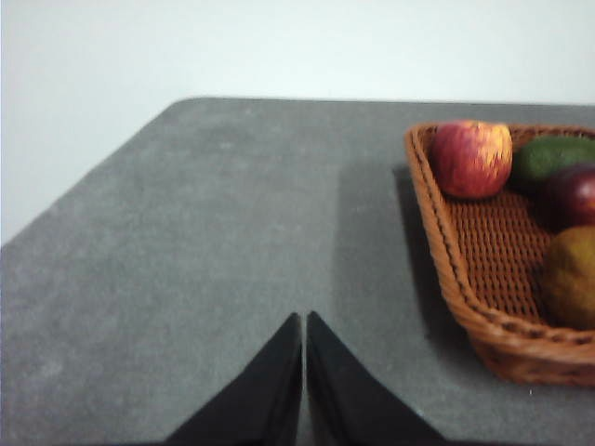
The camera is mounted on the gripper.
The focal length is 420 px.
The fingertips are 115 mm off the table.
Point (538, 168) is 47 mm above the table.
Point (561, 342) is 58 mm above the table.
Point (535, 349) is 56 mm above the table.
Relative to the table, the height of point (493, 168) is 52 mm.
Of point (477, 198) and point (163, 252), point (163, 252) is lower.
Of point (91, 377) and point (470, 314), point (470, 314) is higher.
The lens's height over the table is 207 mm.
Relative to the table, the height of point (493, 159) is 60 mm.
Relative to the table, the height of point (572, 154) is 61 mm.
